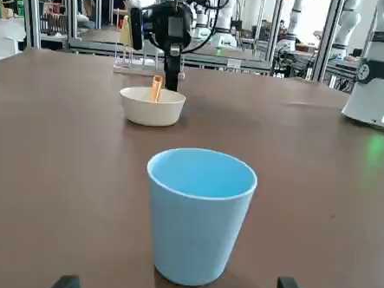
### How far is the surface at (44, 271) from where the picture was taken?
24.0 centimeters

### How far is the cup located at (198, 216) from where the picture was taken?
20.4 centimeters

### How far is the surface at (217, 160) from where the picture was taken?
26.4 centimeters

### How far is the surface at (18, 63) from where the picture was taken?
103.1 centimeters

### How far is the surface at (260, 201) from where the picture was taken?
38.1 centimeters

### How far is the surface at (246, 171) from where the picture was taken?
24.4 centimeters

